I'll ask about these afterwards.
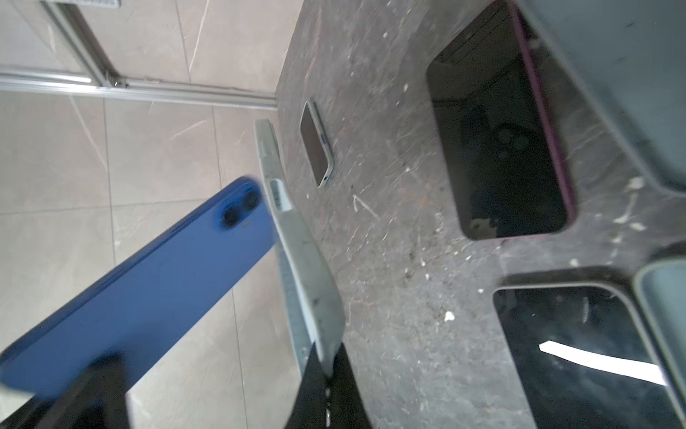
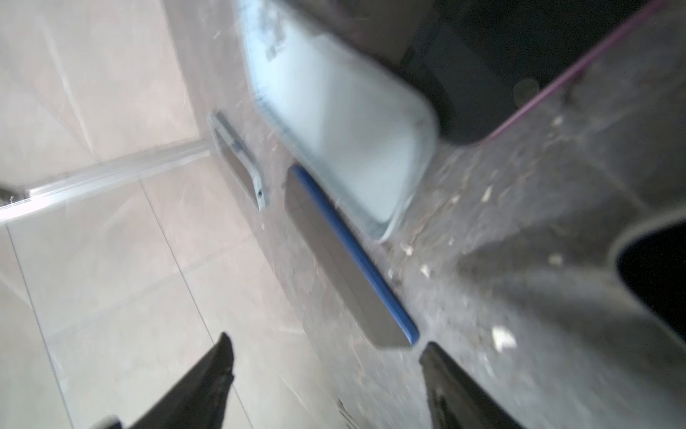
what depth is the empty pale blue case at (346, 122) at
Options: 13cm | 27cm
13cm
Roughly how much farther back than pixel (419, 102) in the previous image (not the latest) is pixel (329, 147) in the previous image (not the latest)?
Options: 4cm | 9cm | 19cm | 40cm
19cm
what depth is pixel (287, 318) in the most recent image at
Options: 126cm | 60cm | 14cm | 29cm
60cm
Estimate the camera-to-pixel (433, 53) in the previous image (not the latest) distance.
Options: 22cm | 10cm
22cm
